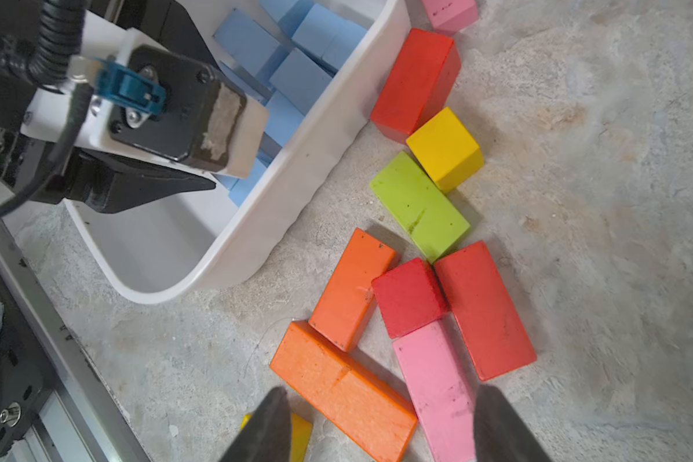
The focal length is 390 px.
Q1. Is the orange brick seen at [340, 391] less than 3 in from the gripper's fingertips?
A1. nope

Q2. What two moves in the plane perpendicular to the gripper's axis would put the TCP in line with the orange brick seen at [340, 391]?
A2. left: 0.9 in, down: 4.2 in

